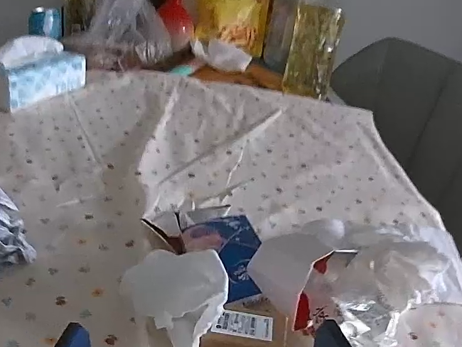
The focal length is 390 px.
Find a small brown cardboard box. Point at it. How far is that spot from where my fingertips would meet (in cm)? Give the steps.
Where the fingertips would meet: pixel (199, 328), depth: about 13.1 cm
Small brown cardboard box: pixel (247, 342), depth: about 19.9 cm
Forward = object depth - fingertip depth = 19.9 - 13.1 = 6.8 cm
Right of the fingertips: about 2.6 cm
Down from the fingertips: about 2.7 cm
Distance = sqrt(forward^2 + right^2 + down^2) = sqrt(6.8^2 + 2.6^2 + 2.7^2) = 7.8 cm
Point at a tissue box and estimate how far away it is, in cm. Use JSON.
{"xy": [17, 87], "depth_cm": 45.3}
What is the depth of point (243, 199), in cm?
36.0
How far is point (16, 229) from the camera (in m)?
0.246
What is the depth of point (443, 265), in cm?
22.3
